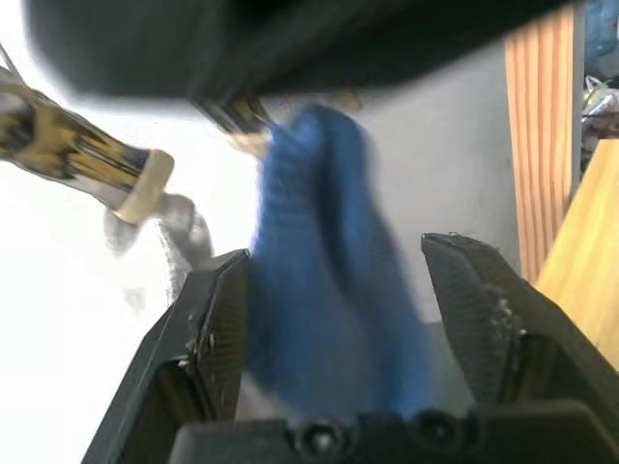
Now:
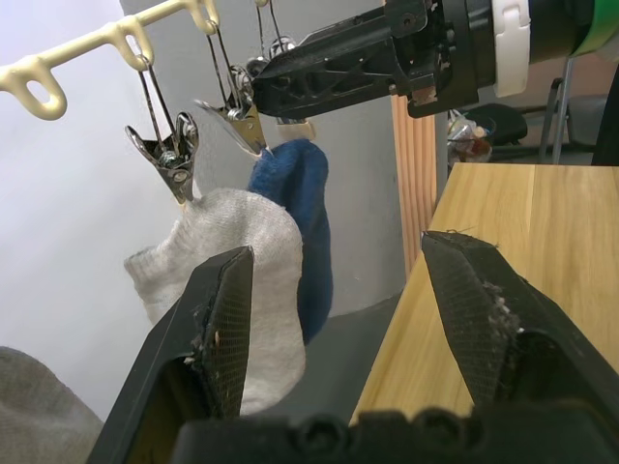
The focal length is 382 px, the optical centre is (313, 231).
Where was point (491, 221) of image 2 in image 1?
out of view
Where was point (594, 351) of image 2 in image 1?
on the gripper
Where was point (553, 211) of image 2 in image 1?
out of view
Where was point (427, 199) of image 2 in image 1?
[558, 189]
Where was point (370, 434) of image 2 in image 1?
on the gripper
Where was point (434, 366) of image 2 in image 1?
hidden
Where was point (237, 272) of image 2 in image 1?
on the gripper
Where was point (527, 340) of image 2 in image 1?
on the gripper
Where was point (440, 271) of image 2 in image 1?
on the gripper
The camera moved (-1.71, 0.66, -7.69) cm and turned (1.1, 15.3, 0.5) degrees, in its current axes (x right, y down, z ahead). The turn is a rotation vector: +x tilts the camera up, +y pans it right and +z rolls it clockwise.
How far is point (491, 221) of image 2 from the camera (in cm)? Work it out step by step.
Match in image 1: out of view, so can't triangulate
Depth by eye ~ 41.7 cm
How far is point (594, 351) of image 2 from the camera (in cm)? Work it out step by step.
Match in image 1: it moves with the camera, so can't triangulate
Depth by eye ~ 6.1 cm
